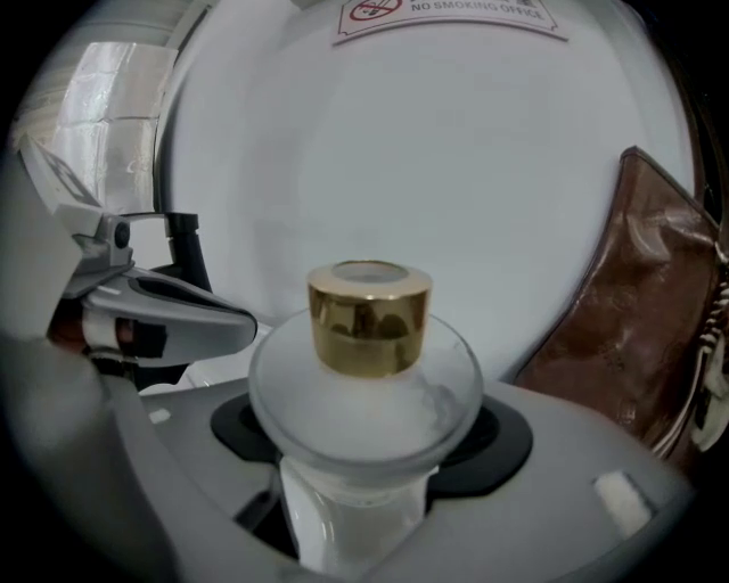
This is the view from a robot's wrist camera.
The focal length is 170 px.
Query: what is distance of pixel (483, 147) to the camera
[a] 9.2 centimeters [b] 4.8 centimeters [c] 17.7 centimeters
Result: [a]
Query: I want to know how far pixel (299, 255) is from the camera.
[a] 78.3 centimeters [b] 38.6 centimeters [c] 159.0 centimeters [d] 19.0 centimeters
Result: [d]
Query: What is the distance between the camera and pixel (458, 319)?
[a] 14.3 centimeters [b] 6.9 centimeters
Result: [a]
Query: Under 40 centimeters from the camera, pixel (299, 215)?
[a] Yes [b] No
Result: [a]
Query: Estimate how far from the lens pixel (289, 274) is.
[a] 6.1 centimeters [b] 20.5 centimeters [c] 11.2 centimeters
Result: [b]
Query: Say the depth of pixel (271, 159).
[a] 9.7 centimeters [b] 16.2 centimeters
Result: [b]
